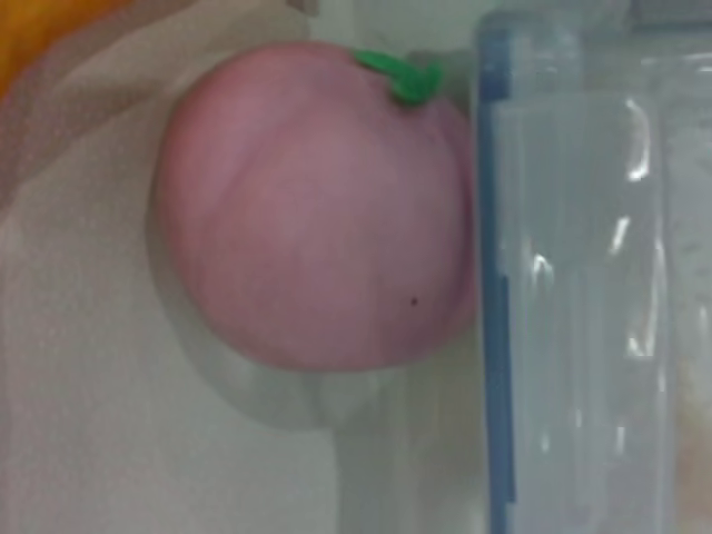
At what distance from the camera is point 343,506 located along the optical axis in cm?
17.7

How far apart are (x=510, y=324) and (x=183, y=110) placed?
0.071 meters

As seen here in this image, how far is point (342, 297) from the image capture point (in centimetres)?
11.7

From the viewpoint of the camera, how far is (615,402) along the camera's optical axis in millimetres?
110

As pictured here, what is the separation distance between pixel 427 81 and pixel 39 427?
0.326 ft

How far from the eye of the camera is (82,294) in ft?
0.439

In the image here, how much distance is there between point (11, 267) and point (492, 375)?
0.294 ft

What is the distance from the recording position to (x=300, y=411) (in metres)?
0.167

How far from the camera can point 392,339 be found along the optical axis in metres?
0.124

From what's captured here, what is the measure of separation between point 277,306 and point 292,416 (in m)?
0.055

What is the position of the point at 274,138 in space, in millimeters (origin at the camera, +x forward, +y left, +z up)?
(116, 15, 22)

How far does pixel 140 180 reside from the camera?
13.8cm

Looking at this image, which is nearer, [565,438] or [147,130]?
[565,438]

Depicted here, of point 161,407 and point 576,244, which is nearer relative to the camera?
point 576,244

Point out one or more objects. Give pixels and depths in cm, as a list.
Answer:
- lunch box [591, 279]: 10.7 cm

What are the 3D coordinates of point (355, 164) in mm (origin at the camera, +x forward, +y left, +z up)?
(114, 1, 18)

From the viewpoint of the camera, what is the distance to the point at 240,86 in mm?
121
